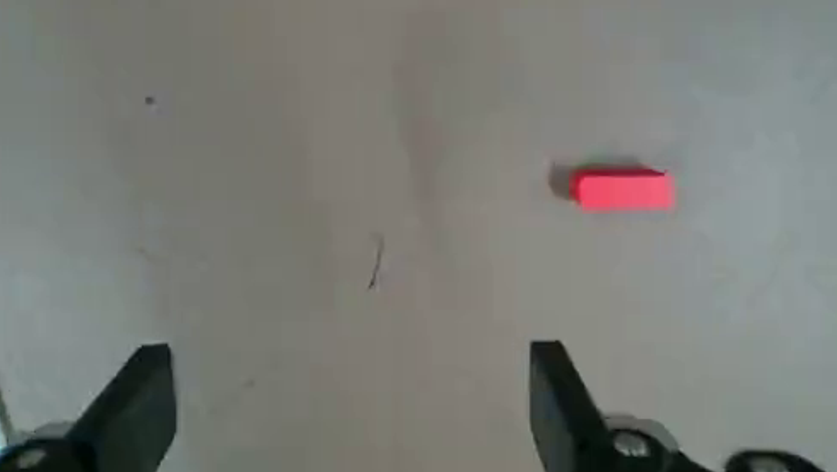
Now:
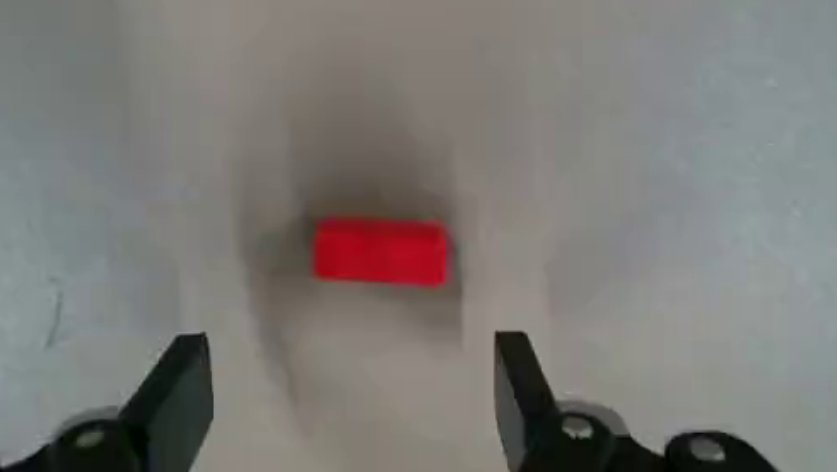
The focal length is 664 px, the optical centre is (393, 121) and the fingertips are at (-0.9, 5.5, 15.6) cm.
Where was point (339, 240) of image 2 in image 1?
[590, 185]
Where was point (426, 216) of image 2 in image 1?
[650, 164]
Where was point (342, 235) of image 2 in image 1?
[593, 181]
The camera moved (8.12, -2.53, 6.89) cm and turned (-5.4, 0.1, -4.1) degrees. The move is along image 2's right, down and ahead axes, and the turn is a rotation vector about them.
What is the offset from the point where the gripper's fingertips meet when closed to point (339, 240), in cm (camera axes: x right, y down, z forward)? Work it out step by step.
In image 1: (590, 185)
Lens distortion: small
Without the rotation = (590, 185) rotated by (5.4, -0.1, 4.1) degrees = (585, 136)
Shift in x = 585 − 339 = 246 px
Pixels from centre = 585 − 393 = 192 px
Depth = (focal length × move right − pixels from centre × move ahead) ÷ shift = (664 × 8.12 − 192 × 6.89) ÷ 246 = (5391.68 − 1322.88) ÷ 246 = 4068.8 ÷ 246 = 16.5 cm
Right of the camera = (x − centre x) × depth ÷ focal length = (339 − 393) × 16.5 ÷ 664 = -1.3 cm
Down from the camera = (y − centre y) × depth ÷ focal length = (240 − 121) × 16.5 ÷ 664 = 3.0 cm
From the fingertips = (right, down, depth) − fingertips = (-1.3, 3.0, 16.5) − (-0.9, 5.5, 15.6) = (-0.4, -2.5, 0.9) cm
Between the fingers? no
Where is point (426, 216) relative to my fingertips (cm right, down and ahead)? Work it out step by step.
In image 1: (650, 164)
Lens distortion: small
Without the rotation = (650, 164) rotated by (5.4, -0.1, 4.1) degrees = (646, 120)
Shift in x = 646 − 426 = 220 px
Pixels from centre = 646 − 393 = 253 px
Depth = (focal length × move right − pixels from centre × move ahead) ÷ shift = (664 × 8.12 − 253 × 6.89) ÷ 220 = (5391.68 − 1743.17) ÷ 220 = 3648.51 ÷ 220 = 16.6 cm
Right of the camera = (x − centre x) × depth ÷ focal length = (426 − 393) × 16.6 ÷ 664 = 0.8 cm
Down from the camera = (y − centre y) × depth ÷ focal length = (216 − 121) × 16.6 ÷ 664 = 2.4 cm
From the fingertips = (right, down, depth) − fingertips = (0.8, 2.4, 16.6) − (-0.9, 5.5, 15.6) = (1.7, -3.1, 1.0) cm
Between the fingers? no
